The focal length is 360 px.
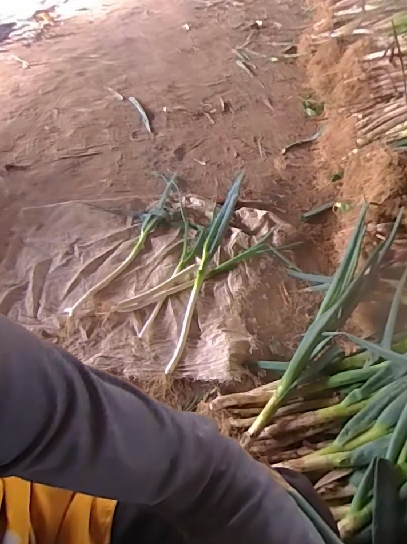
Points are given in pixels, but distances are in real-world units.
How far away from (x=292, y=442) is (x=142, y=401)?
2.115 ft

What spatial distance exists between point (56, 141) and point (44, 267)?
942mm

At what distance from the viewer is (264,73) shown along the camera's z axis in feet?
8.114

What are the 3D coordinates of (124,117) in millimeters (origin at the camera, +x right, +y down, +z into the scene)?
(-450, -882, 2080)

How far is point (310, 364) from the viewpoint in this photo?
2.948ft

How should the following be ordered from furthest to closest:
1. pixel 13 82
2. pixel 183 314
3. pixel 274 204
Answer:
1. pixel 13 82
2. pixel 274 204
3. pixel 183 314

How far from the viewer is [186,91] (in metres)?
2.326

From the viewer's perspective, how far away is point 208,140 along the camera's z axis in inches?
76.42

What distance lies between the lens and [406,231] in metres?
1.131

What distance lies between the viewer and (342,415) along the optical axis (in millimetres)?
802

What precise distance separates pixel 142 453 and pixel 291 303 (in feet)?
3.102

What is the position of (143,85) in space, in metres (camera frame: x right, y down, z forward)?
(-0.388, -1.212, 2.359)

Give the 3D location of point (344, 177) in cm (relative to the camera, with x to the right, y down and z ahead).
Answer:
(56.6, -38.0, 145.9)

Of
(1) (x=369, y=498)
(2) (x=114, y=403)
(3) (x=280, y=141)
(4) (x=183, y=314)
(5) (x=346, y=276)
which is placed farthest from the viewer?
(3) (x=280, y=141)

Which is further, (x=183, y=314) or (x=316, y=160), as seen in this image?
(x=316, y=160)

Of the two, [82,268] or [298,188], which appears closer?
[82,268]

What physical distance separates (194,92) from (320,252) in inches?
60.60

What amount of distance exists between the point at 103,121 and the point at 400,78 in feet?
5.071

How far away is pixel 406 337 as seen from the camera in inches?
35.19

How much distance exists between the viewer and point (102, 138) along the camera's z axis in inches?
75.63

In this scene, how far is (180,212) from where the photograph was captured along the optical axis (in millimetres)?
1473

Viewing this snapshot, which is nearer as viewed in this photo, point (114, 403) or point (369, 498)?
point (114, 403)

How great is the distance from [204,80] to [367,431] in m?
2.483
